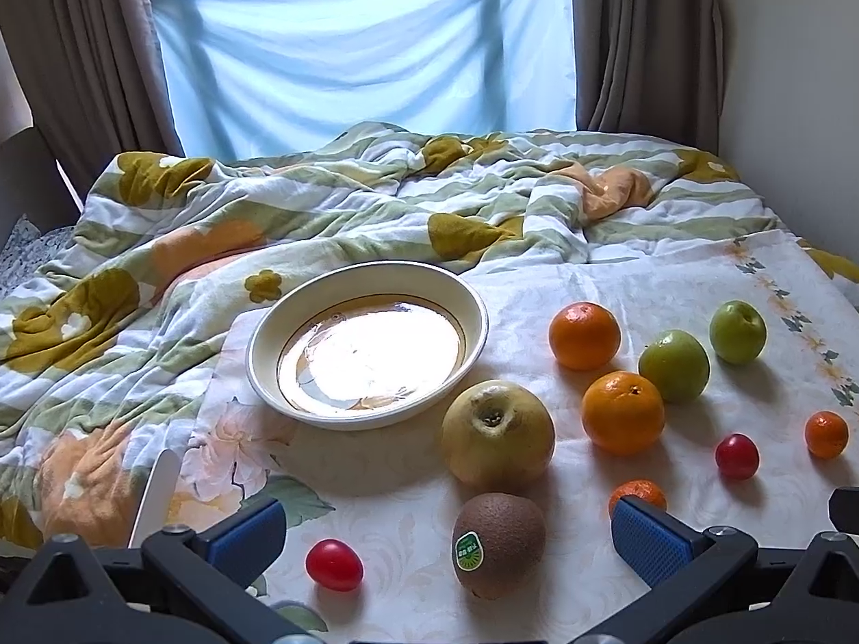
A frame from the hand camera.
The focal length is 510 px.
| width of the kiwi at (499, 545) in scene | 1.9 inches. |
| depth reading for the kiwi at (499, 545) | 9.9 inches. |
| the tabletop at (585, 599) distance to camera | 10.3 inches. |
